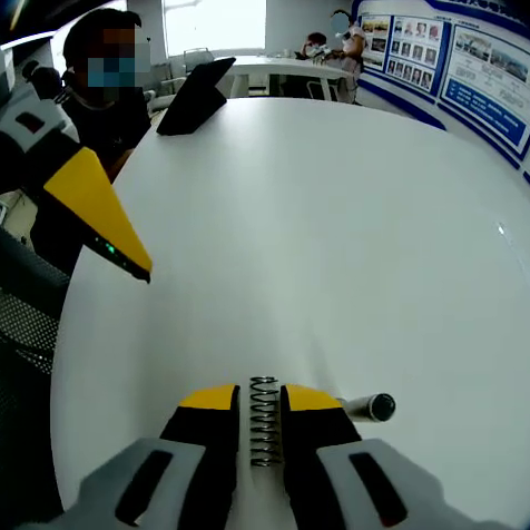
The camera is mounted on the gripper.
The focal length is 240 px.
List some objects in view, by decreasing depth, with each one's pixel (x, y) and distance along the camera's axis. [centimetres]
1. black mesh chair: [315, 90]; 157.1 cm
2. silver metal cylinder: [378, 408]; 6.9 cm

